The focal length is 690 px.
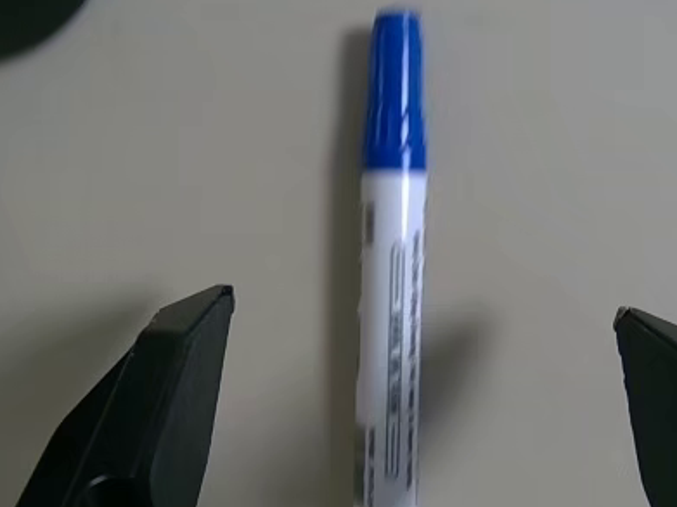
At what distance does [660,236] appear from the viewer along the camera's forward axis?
5.90 inches

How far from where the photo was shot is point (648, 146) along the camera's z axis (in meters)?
0.150

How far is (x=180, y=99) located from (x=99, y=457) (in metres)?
0.102

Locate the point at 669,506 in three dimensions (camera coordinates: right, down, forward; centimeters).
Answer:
(4.9, 3.8, 9.7)

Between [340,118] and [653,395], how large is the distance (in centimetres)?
9.0

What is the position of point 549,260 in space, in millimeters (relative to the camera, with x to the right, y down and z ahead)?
(48, 2, 152)

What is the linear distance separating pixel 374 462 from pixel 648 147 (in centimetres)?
9.2

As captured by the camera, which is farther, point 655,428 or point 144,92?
point 144,92

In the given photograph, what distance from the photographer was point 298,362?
159 millimetres

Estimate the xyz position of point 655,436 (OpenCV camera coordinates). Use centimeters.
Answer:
(5.0, 2.9, 10.3)

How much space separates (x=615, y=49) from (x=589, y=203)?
0.113ft

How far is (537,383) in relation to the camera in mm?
152

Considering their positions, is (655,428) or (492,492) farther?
(492,492)

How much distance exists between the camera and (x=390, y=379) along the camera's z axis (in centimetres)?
14.3

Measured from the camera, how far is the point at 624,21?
5.90 inches

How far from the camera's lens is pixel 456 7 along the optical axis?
15.4 cm

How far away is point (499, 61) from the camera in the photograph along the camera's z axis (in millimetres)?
153

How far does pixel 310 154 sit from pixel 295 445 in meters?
0.068

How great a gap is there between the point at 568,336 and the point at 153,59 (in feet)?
0.375

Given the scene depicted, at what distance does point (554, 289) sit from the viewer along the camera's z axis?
0.152 meters
